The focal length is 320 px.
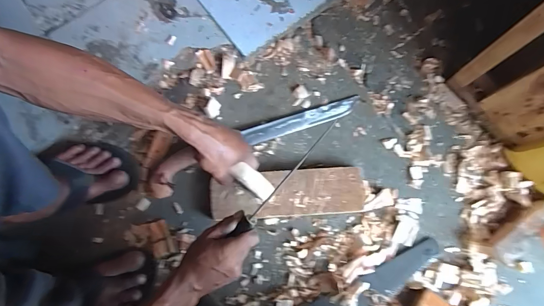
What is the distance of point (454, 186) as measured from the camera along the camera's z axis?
1.968 ft

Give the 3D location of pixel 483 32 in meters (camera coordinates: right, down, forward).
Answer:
(0.427, -0.243, 0.647)

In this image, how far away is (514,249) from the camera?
548 millimetres

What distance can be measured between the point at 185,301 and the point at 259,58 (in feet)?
1.529

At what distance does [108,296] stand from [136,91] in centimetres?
35.3

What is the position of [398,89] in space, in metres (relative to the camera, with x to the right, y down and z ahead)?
(0.254, -0.129, 0.646)

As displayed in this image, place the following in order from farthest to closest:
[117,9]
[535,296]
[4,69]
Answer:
[117,9] > [535,296] > [4,69]

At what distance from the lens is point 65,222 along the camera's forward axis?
0.593 m

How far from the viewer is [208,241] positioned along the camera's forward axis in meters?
0.465

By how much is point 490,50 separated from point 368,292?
44.2 centimetres

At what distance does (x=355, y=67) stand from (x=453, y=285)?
442 mm

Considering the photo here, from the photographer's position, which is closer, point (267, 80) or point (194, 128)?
point (194, 128)

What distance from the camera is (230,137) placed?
1.576 feet

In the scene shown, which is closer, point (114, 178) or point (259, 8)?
point (114, 178)

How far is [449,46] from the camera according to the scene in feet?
2.138

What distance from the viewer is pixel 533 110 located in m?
0.513

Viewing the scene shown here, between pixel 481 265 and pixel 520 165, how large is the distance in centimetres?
19.4

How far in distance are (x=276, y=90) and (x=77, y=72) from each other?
1.190 feet

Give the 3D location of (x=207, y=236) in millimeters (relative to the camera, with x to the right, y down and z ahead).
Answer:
(-93, 122, 468)

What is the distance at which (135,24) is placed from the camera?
66.1 centimetres

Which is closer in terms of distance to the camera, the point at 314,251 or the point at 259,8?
the point at 314,251

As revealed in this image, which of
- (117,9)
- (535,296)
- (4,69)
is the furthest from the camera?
(117,9)

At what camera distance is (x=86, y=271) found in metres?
0.534
